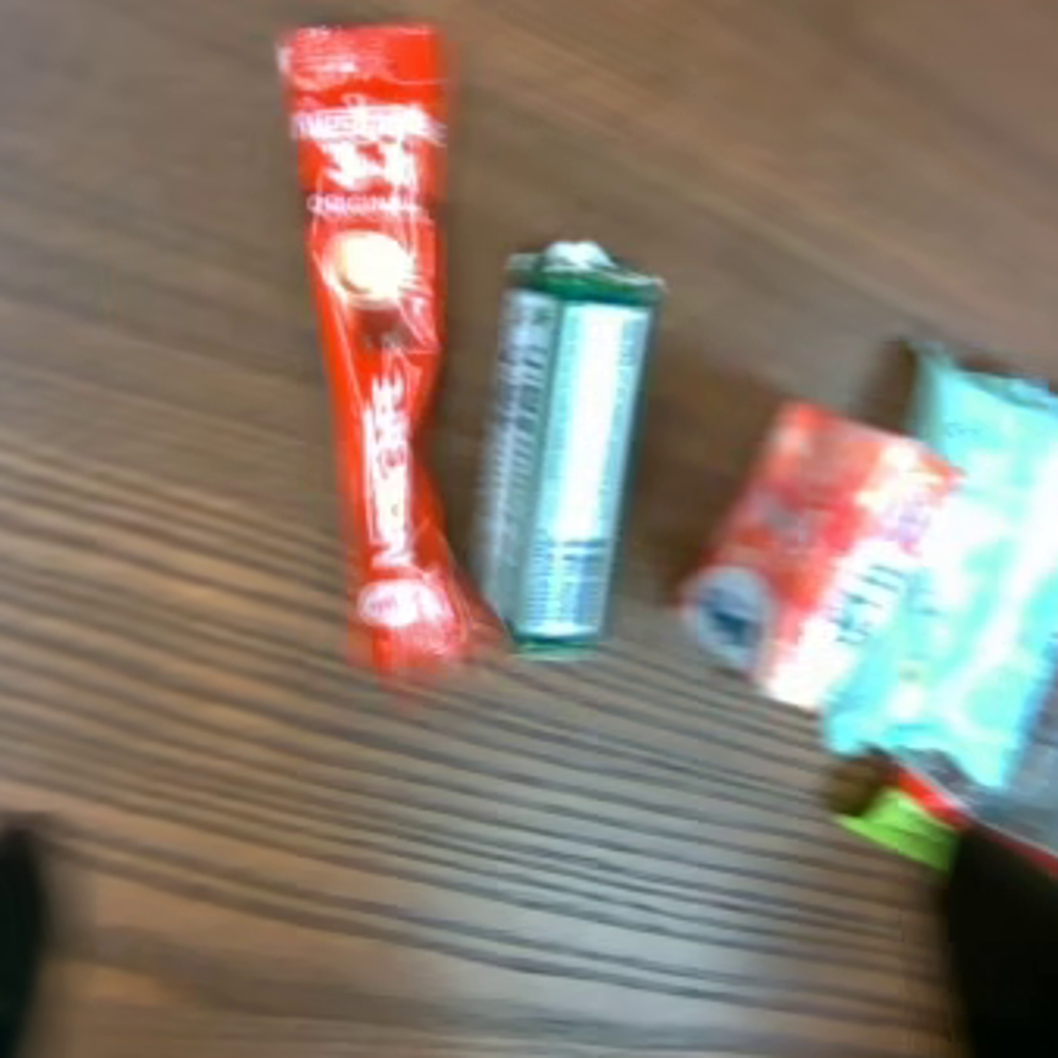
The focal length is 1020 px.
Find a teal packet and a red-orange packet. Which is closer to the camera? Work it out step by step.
Teal packet: at (940, 696), depth ≈ 30.4 cm
Red-orange packet: at (361, 70), depth ≈ 23.0 cm
Comparison: 23.0 < 30.4
Closer to the camera: red-orange packet
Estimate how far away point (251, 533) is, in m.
0.258
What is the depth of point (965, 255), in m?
0.300
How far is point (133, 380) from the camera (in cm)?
23.8
